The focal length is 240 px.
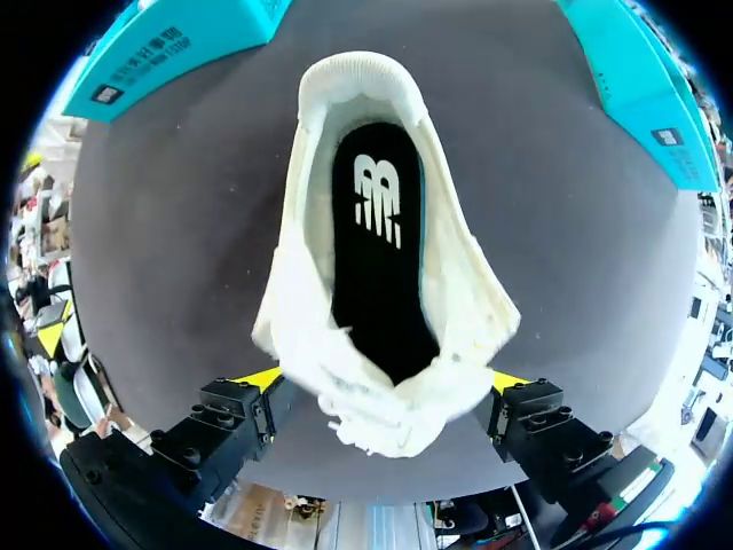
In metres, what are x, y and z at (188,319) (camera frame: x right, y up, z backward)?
(-0.215, -0.041, -0.201)

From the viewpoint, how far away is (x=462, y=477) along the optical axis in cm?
27.1

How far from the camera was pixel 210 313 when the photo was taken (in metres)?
0.20

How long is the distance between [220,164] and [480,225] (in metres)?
0.24

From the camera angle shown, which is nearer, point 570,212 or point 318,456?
point 570,212

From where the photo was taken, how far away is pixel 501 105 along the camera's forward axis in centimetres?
16.0

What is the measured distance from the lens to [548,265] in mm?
196

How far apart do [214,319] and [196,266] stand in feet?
0.19

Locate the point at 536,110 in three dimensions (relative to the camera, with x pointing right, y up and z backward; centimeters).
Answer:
(15.4, 17.2, -15.9)

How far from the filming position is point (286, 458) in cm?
25.3

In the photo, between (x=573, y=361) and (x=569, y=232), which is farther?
(x=573, y=361)

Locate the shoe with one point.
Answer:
(458, 298)

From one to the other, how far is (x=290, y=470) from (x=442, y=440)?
0.23m

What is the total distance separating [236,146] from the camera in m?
0.16

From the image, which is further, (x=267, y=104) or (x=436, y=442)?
(x=436, y=442)

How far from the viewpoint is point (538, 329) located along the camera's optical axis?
0.21 m

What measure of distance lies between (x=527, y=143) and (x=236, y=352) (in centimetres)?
35.3

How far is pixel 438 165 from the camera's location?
9.2 centimetres
